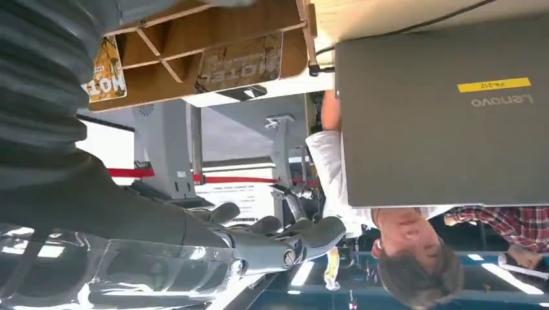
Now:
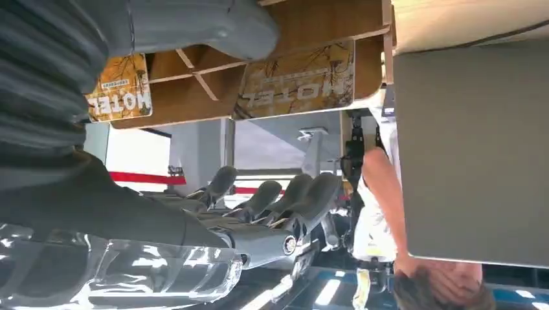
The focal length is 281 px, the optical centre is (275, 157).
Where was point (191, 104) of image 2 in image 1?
[159, 87]
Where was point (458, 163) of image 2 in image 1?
[386, 131]
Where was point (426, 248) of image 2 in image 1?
[362, 200]
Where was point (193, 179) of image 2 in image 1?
[162, 171]
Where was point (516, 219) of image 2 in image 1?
[428, 171]
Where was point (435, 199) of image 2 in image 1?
[369, 160]
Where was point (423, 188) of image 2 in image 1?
[360, 152]
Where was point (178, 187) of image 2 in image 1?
[146, 180]
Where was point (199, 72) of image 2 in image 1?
[165, 58]
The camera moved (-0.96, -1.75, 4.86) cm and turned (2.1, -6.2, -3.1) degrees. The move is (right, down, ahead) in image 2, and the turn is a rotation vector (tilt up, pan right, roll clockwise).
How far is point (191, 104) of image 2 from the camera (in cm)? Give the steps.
Match in image 1: (159, 87)
Lens distortion: small
Corrected for the turn = (159, 87) rotated by (-2.1, 6.2, 3.1) degrees = (197, 95)
Disparity in y = 95 − 104 = -9 px, too small to triangulate
Estimated depth ≈ 19.0 cm
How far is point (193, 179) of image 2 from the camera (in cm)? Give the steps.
Match in image 1: (162, 171)
Lens distortion: small
Corrected for the turn = (162, 171) rotated by (-2.1, 6.2, 3.1) degrees = (195, 176)
Disparity in y = 176 − 179 = -3 px, too small to triangulate
Estimated depth ≈ 135.8 cm
